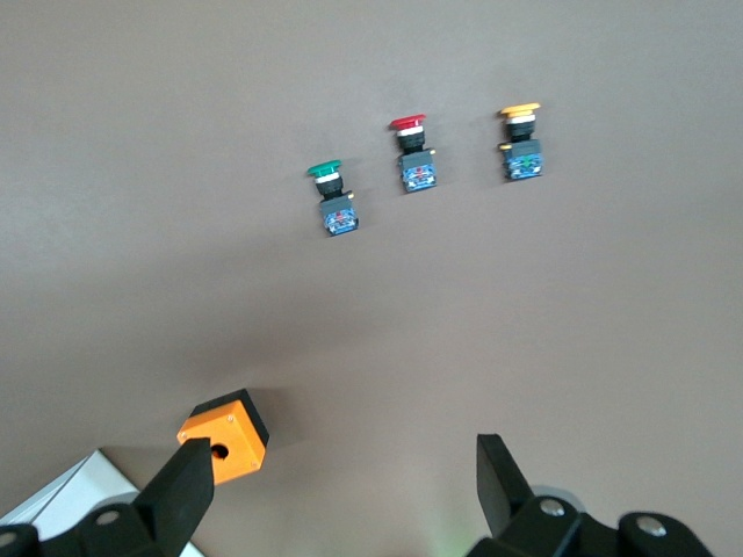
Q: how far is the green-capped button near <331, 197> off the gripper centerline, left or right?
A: 3.3 centimetres left
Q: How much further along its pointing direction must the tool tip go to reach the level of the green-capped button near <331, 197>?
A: around 34.1 centimetres
